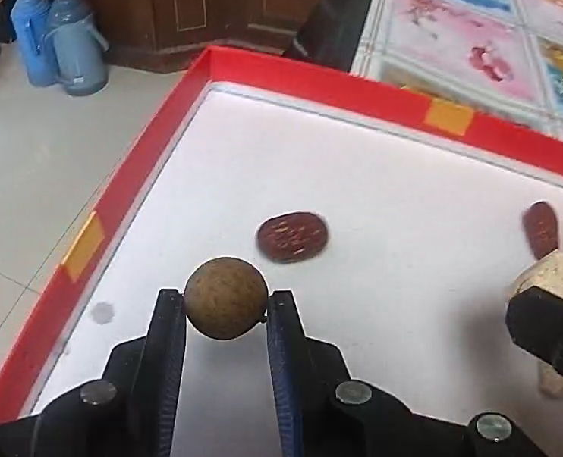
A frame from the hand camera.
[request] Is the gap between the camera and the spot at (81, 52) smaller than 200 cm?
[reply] Yes.
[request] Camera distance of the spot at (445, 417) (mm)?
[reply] 160 mm.
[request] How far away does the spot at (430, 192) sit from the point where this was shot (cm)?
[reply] 22.7 cm.
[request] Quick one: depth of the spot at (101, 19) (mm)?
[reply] 1409 mm.
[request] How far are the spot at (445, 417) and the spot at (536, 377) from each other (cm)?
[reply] 5.0 cm.
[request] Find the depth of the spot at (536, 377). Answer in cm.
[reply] 17.3 cm.
